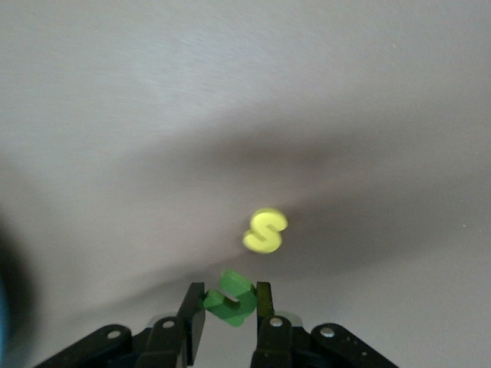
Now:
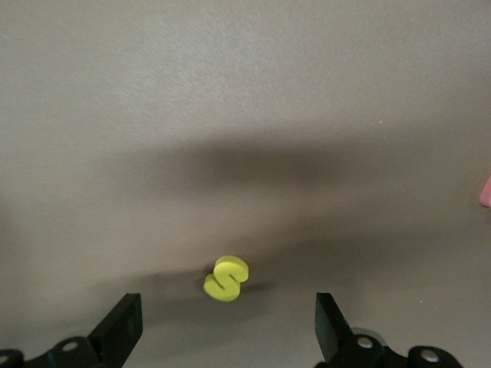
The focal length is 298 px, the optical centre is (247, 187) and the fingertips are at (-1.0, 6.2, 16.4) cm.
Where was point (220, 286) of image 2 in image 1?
[260, 239]
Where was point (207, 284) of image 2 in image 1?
[247, 240]
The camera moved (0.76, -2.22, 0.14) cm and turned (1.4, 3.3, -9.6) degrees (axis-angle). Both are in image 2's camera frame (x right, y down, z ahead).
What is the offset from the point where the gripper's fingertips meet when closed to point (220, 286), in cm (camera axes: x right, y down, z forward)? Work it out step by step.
Same point in image 1: (260, 239)
Lens distortion: small
With the camera's turn undone = (260, 239) rotated by (-1.4, -3.3, 9.6) degrees = (233, 247)
Disparity in y = 247 - 286 = -39 px
Pixels from centre = 247 - 187 = 60 px
Depth = (focal length * move down - pixels from centre * move ahead) / disparity = (298 * (-2.22) - 60 * 0.14) / (-39) = (-661.56 - 8.4) / (-39) = -669.96 / (-39) = 17.2 cm
Right of the camera = (x - centre x) * depth / focal length = (220 - 247) * 17.2 / 298 = -1.6 cm
Down from the camera = (y - centre y) * depth / focal length = (286 - 187) * 17.2 / 298 = 5.7 cm
Offset = (right, down, depth) - fingertips = (-1.6, 5.7, 17.2) - (-1.0, 6.2, 16.4) = (-0.6, -0.5, 0.8) cm
Is that point where the fingertips would close? maybe
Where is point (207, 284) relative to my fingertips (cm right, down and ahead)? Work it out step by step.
Same point in image 1: (247, 240)
Lens distortion: small
With the camera's turn undone = (247, 240) rotated by (-1.4, -3.3, 9.6) degrees = (220, 245)
Disparity in y = 245 - 284 = -39 px
Pixels from centre = 245 - 187 = 58 px
Depth = (focal length * move down - pixels from centre * move ahead) / disparity = (298 * (-2.22) - 58 * 0.14) / (-39) = (-661.56 - 8.12) / (-39) = -669.68 / (-39) = 17.2 cm
Right of the camera = (x - centre x) * depth / focal length = (207 - 247) * 17.2 / 298 = -2.3 cm
Down from the camera = (y - centre y) * depth / focal length = (284 - 187) * 17.2 / 298 = 5.6 cm
Offset = (right, down, depth) - fingertips = (-2.3, 5.6, 17.2) - (-1.0, 6.2, 16.4) = (-1.3, -0.6, 0.8) cm
Is that point where the fingertips would close? maybe
